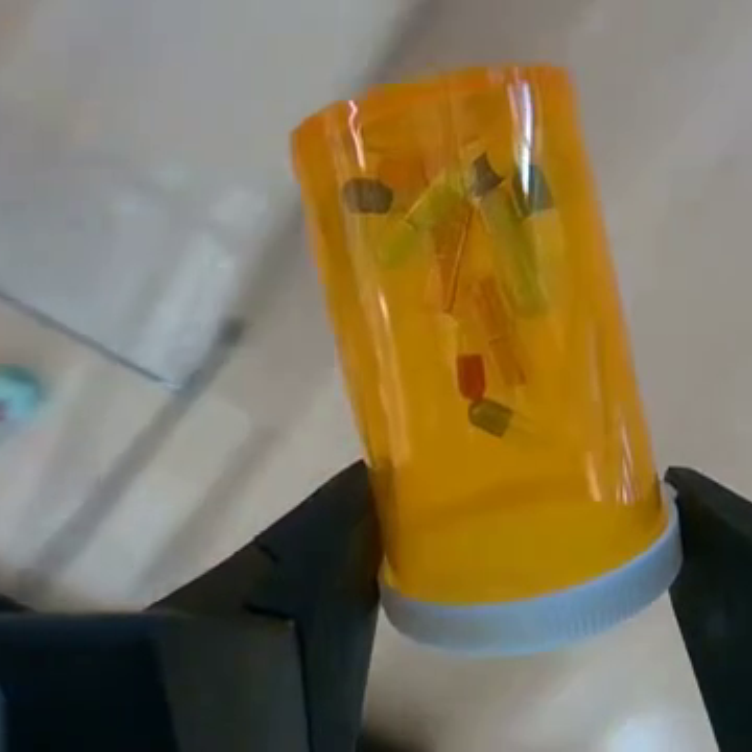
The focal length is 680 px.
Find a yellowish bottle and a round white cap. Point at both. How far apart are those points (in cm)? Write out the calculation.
Yellowish bottle: pixel (441, 170), depth ~ 8.3 cm
Round white cap: pixel (531, 625), depth ~ 8.0 cm
Difference in the image plane ~ 5.6 cm
Depth difference = 8.3 - 8.0 = 0.3 cm
Straight-line distance = sqrt(difference in the image plane**2 + depth difference**2) = sqrt(5.6**2 + 0.3**2) = 5.6 cm
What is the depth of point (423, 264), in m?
0.084
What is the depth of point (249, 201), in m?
0.197
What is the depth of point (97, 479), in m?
0.296
